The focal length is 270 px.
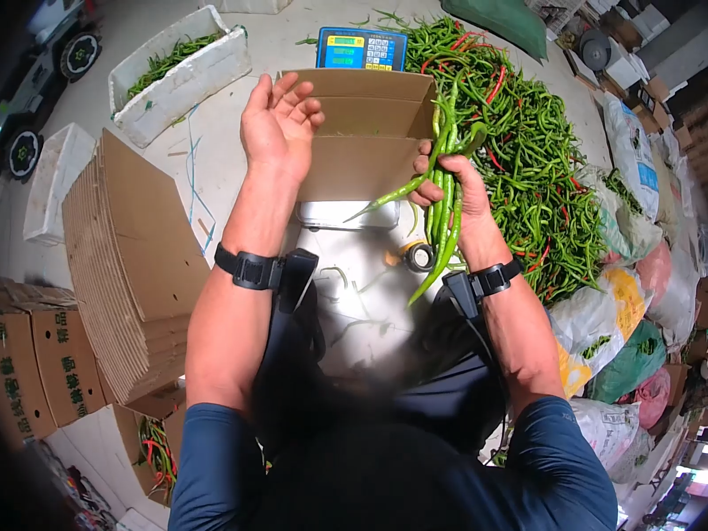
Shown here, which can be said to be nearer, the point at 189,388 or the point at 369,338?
the point at 189,388

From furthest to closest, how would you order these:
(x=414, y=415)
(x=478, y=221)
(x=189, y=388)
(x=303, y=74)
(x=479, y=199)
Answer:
(x=303, y=74), (x=414, y=415), (x=478, y=221), (x=479, y=199), (x=189, y=388)

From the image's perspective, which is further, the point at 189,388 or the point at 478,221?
the point at 478,221

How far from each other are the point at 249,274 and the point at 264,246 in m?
0.032

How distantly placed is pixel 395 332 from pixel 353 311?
14.5cm

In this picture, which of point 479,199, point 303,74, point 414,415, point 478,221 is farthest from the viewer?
point 303,74

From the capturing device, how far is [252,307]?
270 mm

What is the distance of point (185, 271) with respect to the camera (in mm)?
626

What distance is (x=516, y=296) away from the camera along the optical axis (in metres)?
0.313

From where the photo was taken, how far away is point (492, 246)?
0.332 meters

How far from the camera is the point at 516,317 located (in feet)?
1.015

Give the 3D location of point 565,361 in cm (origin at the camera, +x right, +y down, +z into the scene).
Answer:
(64.2, 31.1, 61.5)

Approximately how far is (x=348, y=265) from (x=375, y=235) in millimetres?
126

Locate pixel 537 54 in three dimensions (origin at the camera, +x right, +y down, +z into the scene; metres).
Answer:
(1.159, -1.365, 1.043)

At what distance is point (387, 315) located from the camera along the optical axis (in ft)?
2.730

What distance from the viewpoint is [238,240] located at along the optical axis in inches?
10.06

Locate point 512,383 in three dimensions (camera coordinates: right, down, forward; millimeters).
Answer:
(225, 176, 320)

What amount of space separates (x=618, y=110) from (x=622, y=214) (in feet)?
3.537

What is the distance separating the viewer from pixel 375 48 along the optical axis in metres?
0.553

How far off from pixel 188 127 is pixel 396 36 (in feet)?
2.795

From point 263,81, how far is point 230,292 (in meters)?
0.225

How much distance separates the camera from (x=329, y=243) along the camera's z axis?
0.849m
